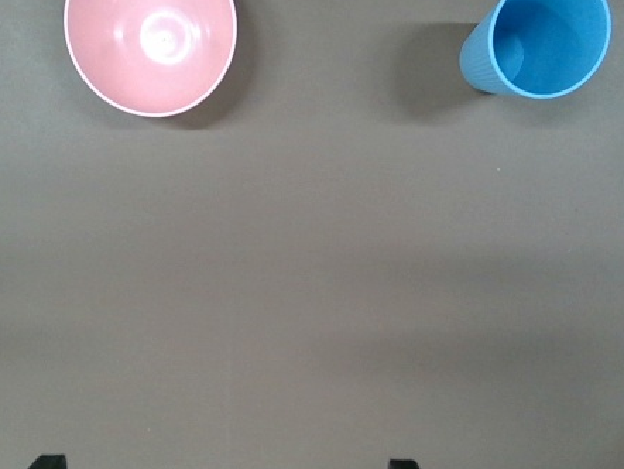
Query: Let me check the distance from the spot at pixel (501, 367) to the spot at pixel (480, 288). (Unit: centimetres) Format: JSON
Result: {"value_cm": 8.6}
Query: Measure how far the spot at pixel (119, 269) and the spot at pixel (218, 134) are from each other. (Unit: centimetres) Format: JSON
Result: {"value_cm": 15.8}
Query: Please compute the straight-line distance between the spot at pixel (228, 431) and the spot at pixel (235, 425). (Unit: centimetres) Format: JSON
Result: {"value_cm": 1.0}
